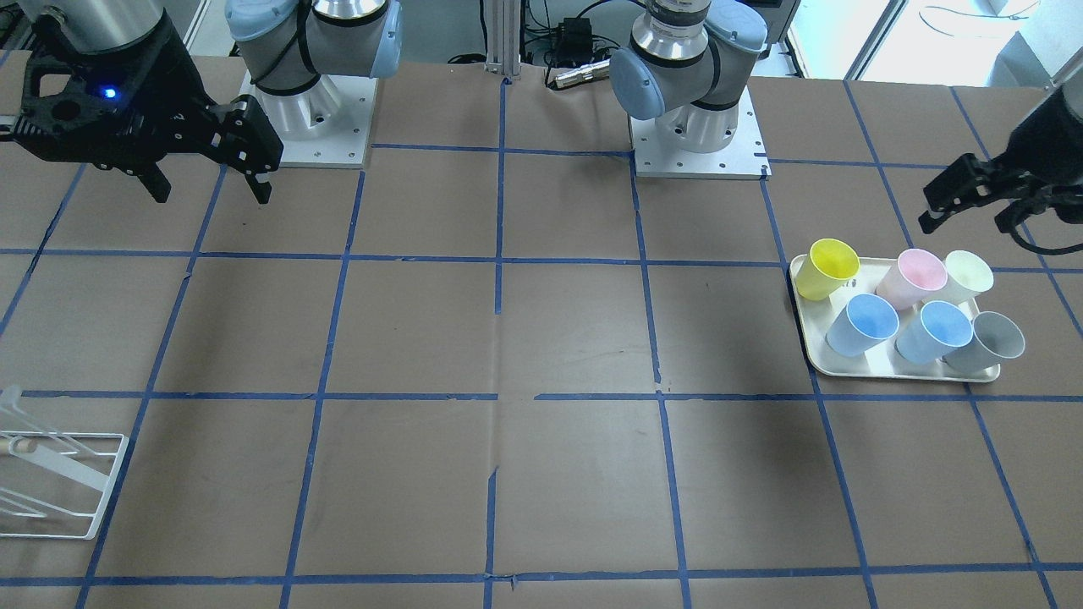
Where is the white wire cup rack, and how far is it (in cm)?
(96, 456), 77.9 cm
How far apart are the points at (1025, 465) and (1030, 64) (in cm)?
240.8
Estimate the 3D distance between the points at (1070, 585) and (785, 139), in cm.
80.9
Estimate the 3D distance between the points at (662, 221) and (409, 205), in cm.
44.3
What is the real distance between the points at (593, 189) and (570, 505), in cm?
54.8
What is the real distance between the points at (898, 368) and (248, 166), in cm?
91.3
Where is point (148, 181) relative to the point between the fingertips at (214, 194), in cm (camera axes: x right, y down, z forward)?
-4.1, -0.5, -2.9
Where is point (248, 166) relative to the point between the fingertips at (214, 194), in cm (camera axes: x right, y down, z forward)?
5.4, -1.4, -4.6
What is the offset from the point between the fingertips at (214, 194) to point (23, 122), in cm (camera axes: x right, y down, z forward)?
-1.8, -1.0, -17.8
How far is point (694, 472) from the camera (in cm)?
81.2
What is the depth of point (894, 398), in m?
0.881
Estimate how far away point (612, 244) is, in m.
0.992
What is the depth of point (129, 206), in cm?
98.9
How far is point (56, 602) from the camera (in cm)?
69.6
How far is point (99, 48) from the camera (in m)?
0.377
